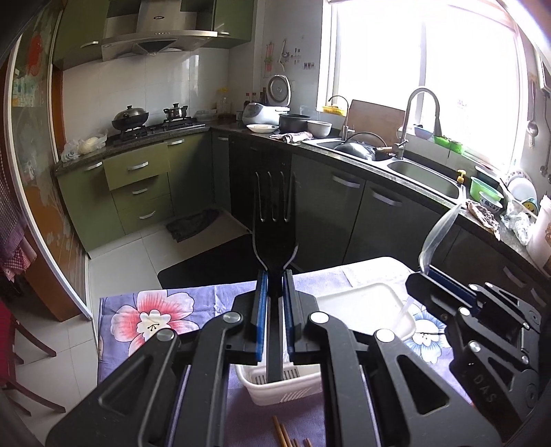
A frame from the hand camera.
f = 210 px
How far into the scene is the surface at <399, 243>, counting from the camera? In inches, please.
27.7 in
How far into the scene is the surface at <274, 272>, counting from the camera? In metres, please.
0.121 m
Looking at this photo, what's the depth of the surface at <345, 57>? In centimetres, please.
113.1 cm
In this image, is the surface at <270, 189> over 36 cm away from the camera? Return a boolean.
false
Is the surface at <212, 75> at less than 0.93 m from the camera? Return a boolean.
false
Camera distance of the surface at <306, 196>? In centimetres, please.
101.9 cm
